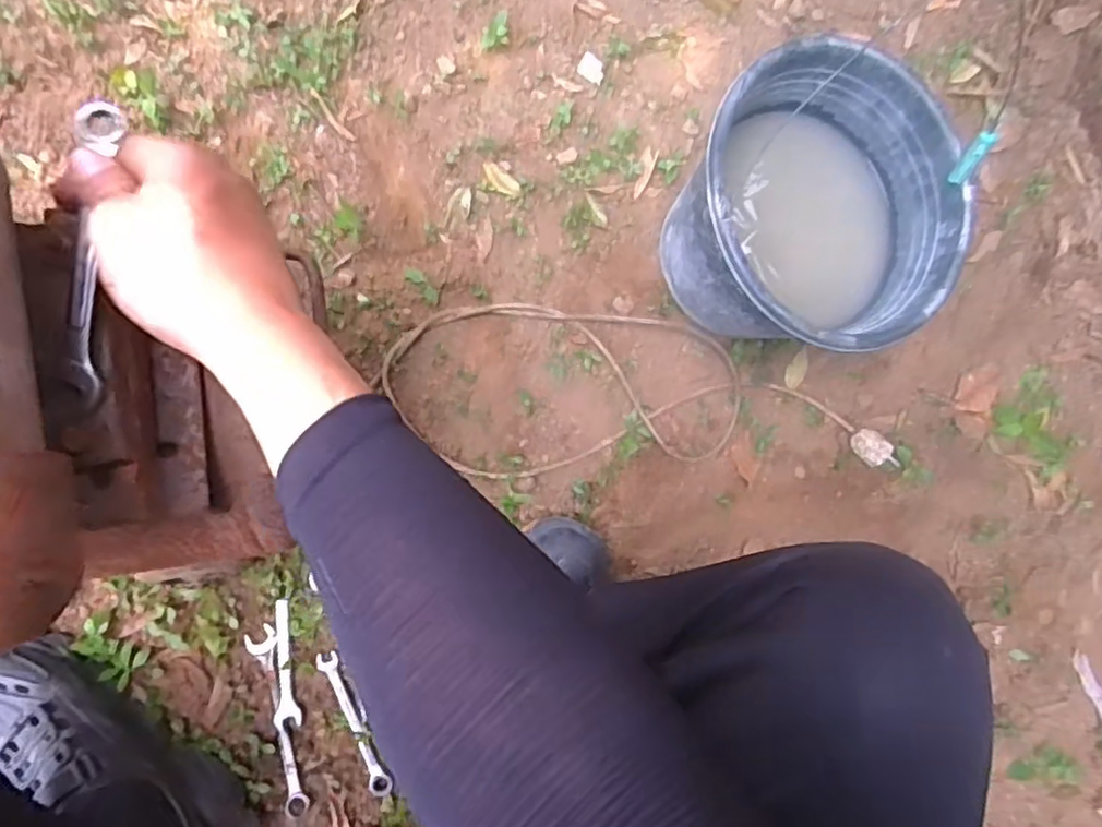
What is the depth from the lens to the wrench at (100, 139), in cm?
33.0
